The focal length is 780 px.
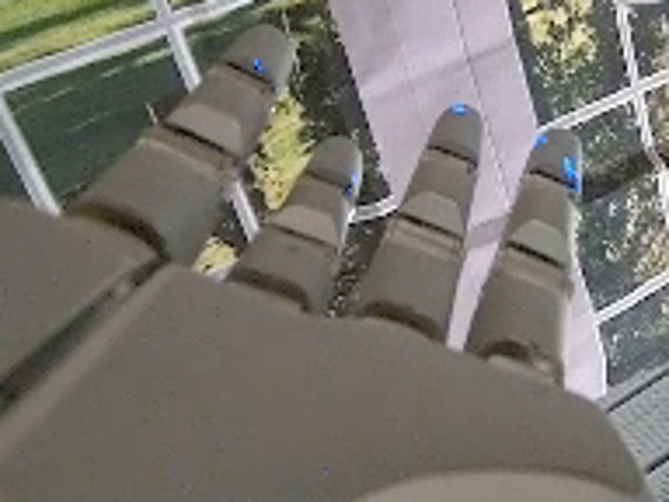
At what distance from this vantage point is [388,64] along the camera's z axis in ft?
2.201

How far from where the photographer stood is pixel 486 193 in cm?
72.2

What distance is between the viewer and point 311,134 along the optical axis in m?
0.684

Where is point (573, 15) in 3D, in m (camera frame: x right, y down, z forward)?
(0.223, -0.203, 0.684)

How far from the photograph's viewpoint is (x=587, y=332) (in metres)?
0.783

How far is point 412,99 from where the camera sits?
2.244 ft

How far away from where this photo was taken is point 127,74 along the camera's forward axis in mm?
641

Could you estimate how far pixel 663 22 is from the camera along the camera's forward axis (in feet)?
2.308

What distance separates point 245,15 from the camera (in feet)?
2.112

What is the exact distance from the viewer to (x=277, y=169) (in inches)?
27.17
